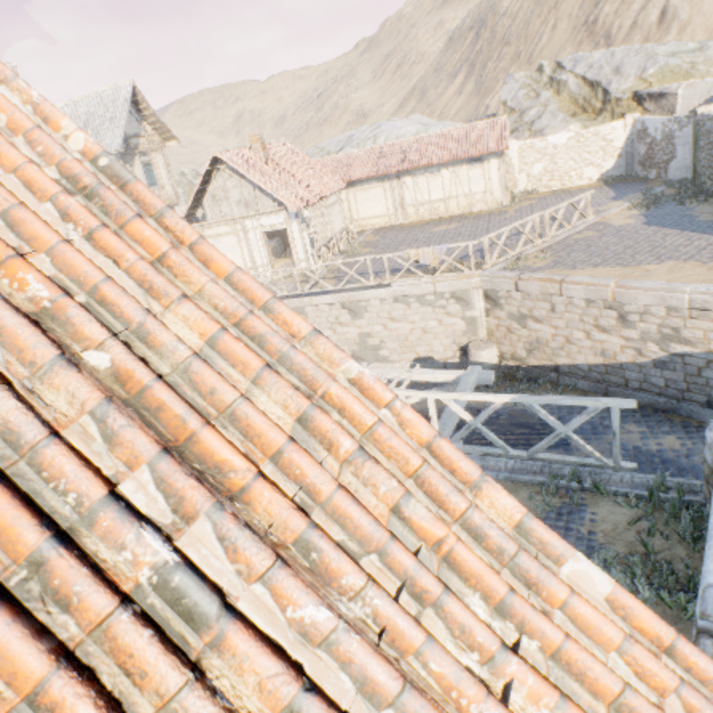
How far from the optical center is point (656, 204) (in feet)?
71.3

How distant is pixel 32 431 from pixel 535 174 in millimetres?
32619

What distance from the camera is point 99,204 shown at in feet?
6.64

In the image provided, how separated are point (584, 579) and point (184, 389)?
1644 mm

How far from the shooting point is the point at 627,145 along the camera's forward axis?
28.3 metres

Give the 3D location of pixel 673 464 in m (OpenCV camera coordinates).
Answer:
(7.14, 2.42, 12.52)

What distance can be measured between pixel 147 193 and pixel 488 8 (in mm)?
91671

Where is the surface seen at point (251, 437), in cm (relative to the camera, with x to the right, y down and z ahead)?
(-36, 27, 170)

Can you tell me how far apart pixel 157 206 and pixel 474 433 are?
13778mm

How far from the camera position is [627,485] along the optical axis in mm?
7332

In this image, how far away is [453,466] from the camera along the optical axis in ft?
6.85

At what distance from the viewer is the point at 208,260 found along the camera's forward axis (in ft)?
7.01

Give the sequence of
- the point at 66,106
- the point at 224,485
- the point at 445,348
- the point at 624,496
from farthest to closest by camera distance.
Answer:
the point at 66,106
the point at 445,348
the point at 624,496
the point at 224,485

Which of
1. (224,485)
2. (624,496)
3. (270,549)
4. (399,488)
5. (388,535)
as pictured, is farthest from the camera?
(624,496)

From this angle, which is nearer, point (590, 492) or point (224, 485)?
point (224, 485)

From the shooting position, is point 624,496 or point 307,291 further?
point 307,291

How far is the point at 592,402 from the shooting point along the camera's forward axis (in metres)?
7.20

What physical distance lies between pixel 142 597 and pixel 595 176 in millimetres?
33110

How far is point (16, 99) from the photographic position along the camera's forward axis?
2.22 meters

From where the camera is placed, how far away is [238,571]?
1.38 m

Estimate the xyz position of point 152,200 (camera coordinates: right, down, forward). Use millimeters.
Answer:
(-918, -702, 2173)

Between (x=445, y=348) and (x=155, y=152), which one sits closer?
(x=445, y=348)

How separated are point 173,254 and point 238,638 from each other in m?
1.42
